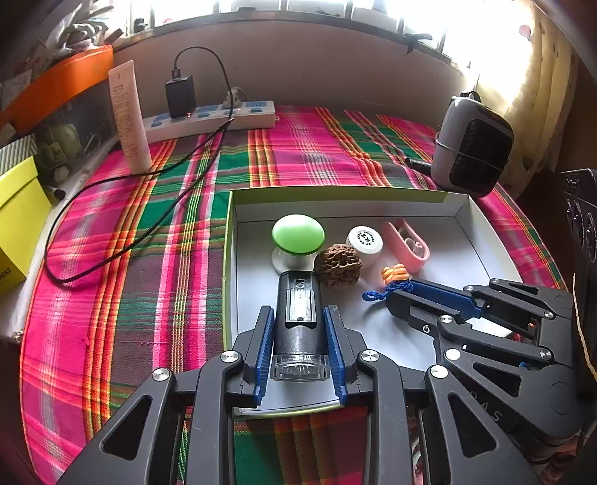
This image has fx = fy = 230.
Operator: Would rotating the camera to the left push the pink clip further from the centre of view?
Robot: Yes.
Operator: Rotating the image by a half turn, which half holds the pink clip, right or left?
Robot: Left.
